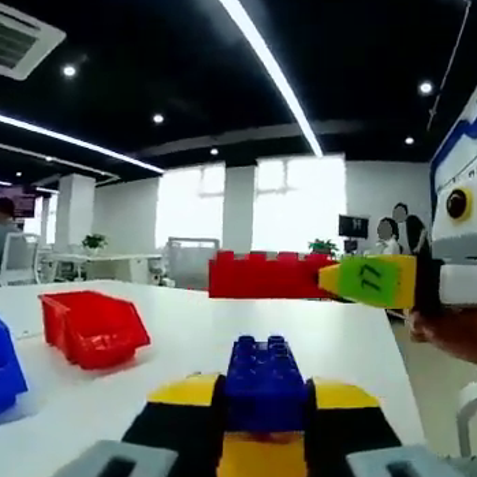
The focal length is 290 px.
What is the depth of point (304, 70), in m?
2.727
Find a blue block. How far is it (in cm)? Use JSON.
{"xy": [265, 388], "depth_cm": 9.3}
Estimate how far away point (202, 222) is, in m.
5.204
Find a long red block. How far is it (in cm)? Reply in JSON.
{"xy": [250, 276], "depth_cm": 13.5}
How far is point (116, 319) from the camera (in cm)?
40.7
